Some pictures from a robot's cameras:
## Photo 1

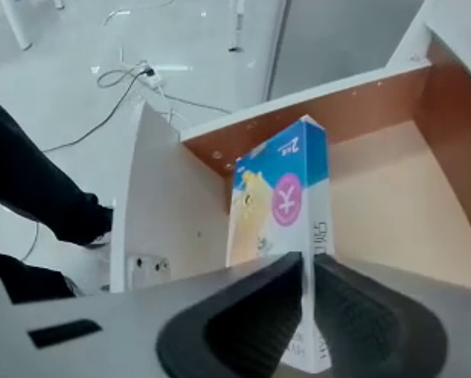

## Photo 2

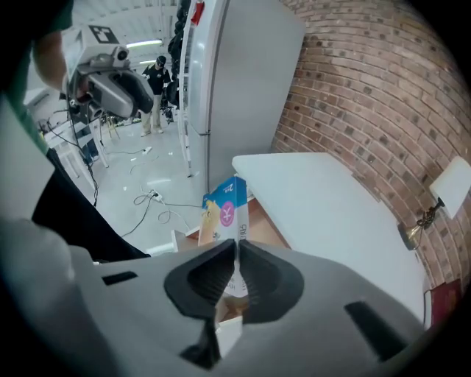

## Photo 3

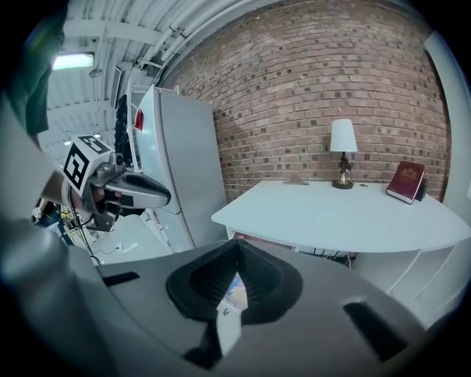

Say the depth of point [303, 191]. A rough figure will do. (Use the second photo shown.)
24 centimetres
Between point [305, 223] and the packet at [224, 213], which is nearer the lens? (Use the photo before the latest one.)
The packet at [224, 213]
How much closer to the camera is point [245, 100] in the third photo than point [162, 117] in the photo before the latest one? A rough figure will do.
214 centimetres
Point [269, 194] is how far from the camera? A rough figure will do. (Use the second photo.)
21 centimetres
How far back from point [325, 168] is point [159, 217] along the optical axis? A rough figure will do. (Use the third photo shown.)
26 centimetres
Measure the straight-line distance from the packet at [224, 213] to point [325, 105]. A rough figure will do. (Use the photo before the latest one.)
77 centimetres
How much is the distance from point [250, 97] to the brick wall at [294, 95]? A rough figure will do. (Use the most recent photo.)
35 centimetres
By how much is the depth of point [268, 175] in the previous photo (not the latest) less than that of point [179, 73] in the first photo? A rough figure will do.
72 centimetres
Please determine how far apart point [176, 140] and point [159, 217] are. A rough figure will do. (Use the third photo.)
73 centimetres
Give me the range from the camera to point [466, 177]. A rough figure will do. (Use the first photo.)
15 centimetres
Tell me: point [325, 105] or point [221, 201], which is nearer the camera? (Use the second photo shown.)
Point [221, 201]
